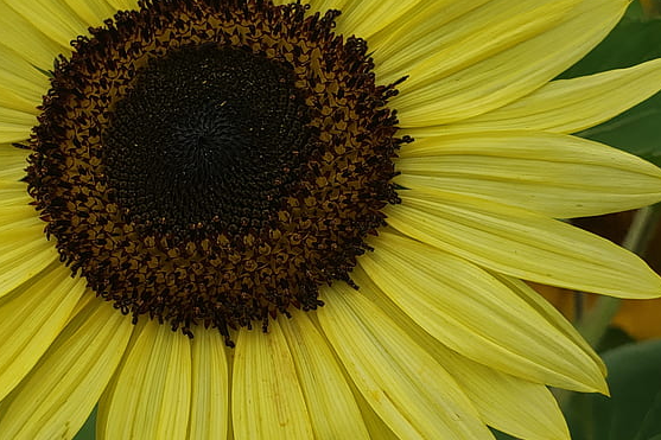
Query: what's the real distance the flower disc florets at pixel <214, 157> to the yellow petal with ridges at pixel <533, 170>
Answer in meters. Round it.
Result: I'd say 0.07 m.
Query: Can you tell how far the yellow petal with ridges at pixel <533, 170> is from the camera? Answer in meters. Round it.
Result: I'd say 0.30 m.
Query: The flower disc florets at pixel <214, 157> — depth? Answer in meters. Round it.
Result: Its depth is about 0.33 m.
